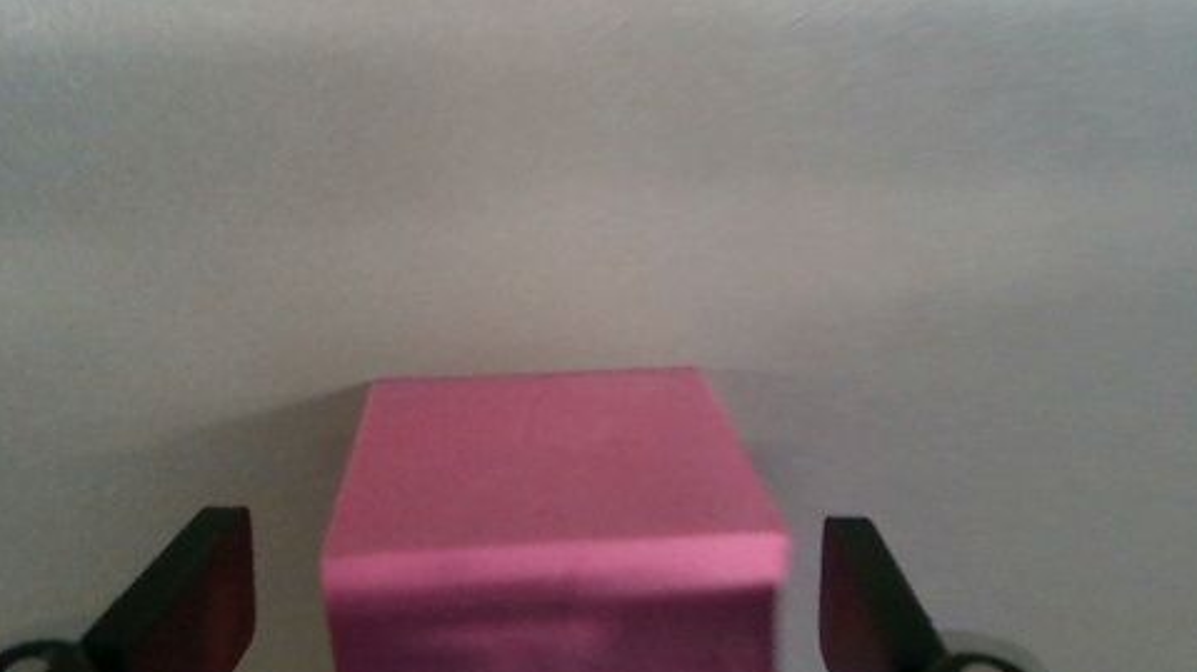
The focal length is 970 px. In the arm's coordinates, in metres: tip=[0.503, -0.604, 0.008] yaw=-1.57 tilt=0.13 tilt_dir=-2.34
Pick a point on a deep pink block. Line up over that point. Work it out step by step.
Deep pink block: at (556, 558)
Where the gripper would land: (539, 566)
Offset right in the picture ≈ 0.002 m
Offset up in the picture ≈ 0.027 m
Picture right, in the arm's axes = (cos(yaw), sin(yaw)) = (cos(-1.57), sin(-1.57)) = (0.001, -1.000)
Picture up, in the arm's axes = (-sin(yaw), cos(yaw)) = (1.000, 0.001)
Move = offset right × picture right + offset up × picture up = 0.002 × (0.001, -1.000) + 0.027 × (1.000, 0.001) = (0.027, -0.002) m
Goal = tip + move = (0.503, -0.604) + (0.027, -0.002) = (0.530, -0.606) m
Length of the move = √(0.027² + (-0.002)²) = 0.027 m
Lined up to begin with (within 0.02 m)? 0.027 ≥ 0.02, so no
